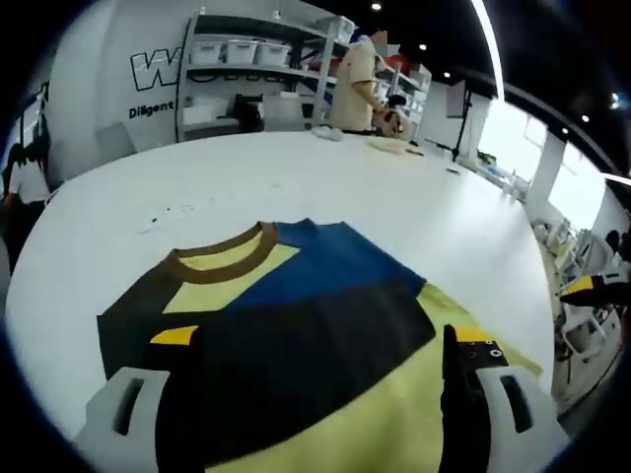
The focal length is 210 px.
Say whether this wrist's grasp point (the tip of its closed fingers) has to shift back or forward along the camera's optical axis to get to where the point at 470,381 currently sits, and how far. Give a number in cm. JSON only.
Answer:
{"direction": "back", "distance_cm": 8.0}

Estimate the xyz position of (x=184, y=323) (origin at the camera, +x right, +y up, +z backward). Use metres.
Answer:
(-0.116, -0.075, -0.140)

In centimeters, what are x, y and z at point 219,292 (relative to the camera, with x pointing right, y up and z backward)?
(-9.6, -5.3, -17.8)

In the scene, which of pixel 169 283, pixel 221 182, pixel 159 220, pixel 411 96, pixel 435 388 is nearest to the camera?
pixel 435 388

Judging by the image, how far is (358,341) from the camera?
15.9 centimetres

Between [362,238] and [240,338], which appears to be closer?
[240,338]

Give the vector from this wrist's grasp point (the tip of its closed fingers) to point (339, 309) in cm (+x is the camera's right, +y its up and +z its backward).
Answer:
(2.0, -1.7, -5.9)

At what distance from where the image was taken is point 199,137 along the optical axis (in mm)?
1453

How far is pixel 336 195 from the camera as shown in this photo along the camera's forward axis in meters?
0.391

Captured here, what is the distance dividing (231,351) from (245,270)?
0.299 ft

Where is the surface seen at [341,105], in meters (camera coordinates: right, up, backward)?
(0.134, 0.833, -1.141)

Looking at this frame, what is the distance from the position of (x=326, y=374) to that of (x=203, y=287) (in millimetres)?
139

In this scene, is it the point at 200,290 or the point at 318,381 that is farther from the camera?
the point at 200,290

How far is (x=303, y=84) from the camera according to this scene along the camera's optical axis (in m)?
2.321

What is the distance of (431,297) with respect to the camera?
215 mm

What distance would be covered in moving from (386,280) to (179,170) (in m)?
0.496

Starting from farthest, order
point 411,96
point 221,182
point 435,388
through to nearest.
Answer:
point 411,96, point 221,182, point 435,388

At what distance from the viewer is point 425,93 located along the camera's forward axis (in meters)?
3.410

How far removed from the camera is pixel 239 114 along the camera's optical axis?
169.5 centimetres

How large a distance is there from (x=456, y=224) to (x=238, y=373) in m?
0.477

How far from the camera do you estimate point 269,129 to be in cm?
160.8

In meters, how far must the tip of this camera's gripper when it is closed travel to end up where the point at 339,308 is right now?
0.066

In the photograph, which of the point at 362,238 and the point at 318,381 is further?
the point at 362,238

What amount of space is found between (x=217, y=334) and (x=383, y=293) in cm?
16.3

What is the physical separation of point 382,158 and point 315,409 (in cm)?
82.1

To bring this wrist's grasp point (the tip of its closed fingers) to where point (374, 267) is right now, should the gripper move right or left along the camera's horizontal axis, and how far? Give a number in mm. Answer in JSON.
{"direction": "right", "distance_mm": 65}

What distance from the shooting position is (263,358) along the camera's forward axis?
0.134 metres
